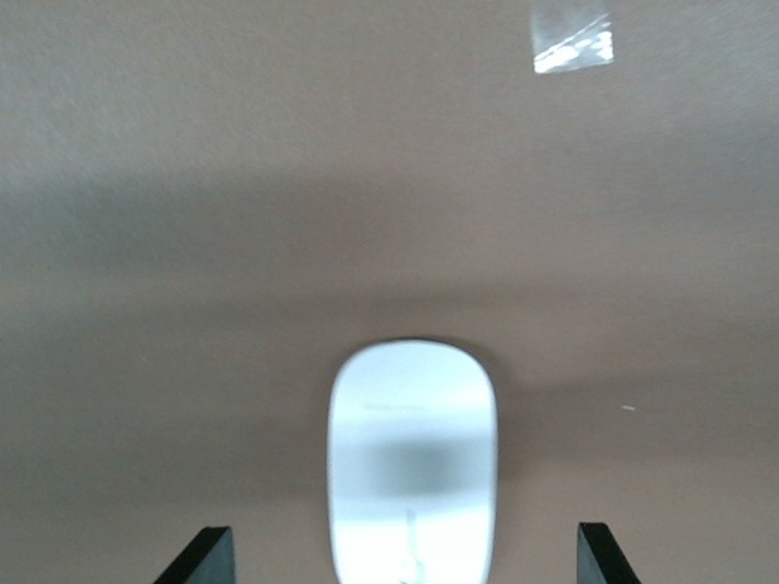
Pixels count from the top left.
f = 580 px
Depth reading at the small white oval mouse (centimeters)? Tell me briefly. Roughly 20.6 centimeters.
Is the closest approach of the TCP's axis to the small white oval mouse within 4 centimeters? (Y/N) Y
